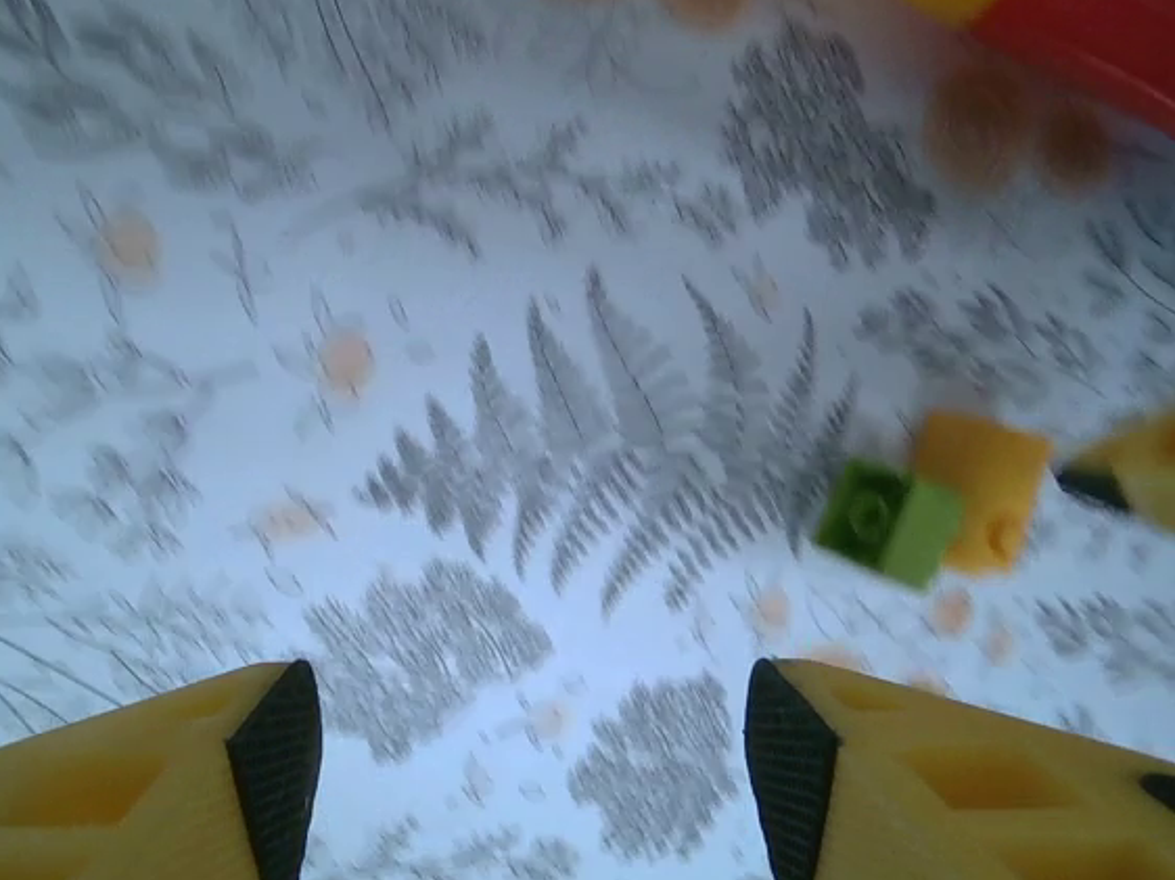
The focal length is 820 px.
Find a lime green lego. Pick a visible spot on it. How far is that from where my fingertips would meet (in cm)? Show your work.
Where the fingertips would meet: at (532, 698), depth ≈ 9.4 cm
Lime green lego: at (893, 523), depth ≈ 23.4 cm
Ahead = object depth − fingertip depth = 23.4 − 9.4 = 14.0 cm
Right of the fingertips ≈ 10.7 cm
Down from the fingertips ≈ 0.1 cm
Straight-line distance = √(ahead² + right² + down²) = √(14.0² + 10.7² + 0.1²) = 17.6 cm
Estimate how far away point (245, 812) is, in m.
0.072
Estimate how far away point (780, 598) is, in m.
0.261
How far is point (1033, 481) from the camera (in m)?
0.247
